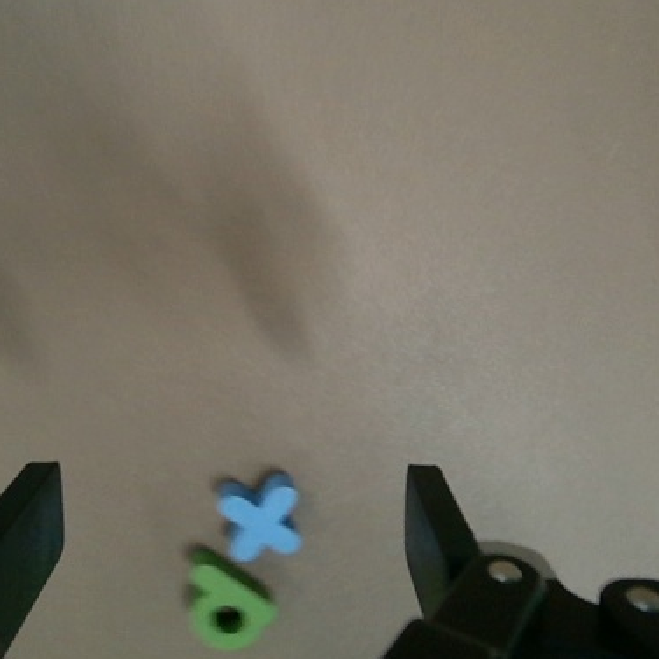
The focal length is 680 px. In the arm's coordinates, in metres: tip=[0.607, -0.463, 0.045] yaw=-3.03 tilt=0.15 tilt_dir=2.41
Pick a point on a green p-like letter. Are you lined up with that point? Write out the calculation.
Green p-like letter: pixel (232, 607)
Going straight down, the gripper lands at: (226, 424)
Gap right in the picture ≈ 0.000 m
Gap up in the picture ≈ -0.066 m
Picture right, in the arm's axes = (cos(yaw), sin(yaw)) = (cos(-3.03), sin(-3.03)) = (-0.994, -0.111)
Picture up, in the arm's axes = (-sin(yaw), cos(yaw)) = (0.111, -0.994)
Move = gap right × picture right + gap up × picture up = 0.000 × (-0.994, -0.111) + (-0.066) × (0.111, -0.994) = (-0.007, 0.066) m
Goal = tip + move = (0.607, -0.463) + (-0.007, 0.066) = (0.600, -0.397) m
Distance to move = √((-0.007)² + 0.066²) = 0.066 m
Lined up (within 0.02 m)? 0.066 ≥ 0.02, so no
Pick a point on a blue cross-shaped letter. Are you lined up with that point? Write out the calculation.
Blue cross-shaped letter: pixel (260, 519)
Going straight down, the gripper lands at: (226, 424)
Gap right in the picture ≈ 0.009 m
Gap up in the picture ≈ -0.030 m
Picture right, in the arm's axes = (cos(yaw), sin(yaw)) = (cos(-3.03), sin(-3.03)) = (-0.994, -0.111)
Picture up, in the arm's axes = (-sin(yaw), cos(yaw)) = (0.111, -0.994)
Move = gap right × picture right + gap up × picture up = 0.009 × (-0.994, -0.111) + (-0.030) × (0.111, -0.994) = (-0.012, 0.029) m
Goal = tip + move = (0.607, -0.463) + (-0.012, 0.029) = (0.595, -0.434) m
Distance to move = √((-0.012)² + 0.029²) = 0.031 m
Lined up (within 0.02 m)? 0.031 ≥ 0.02, so no
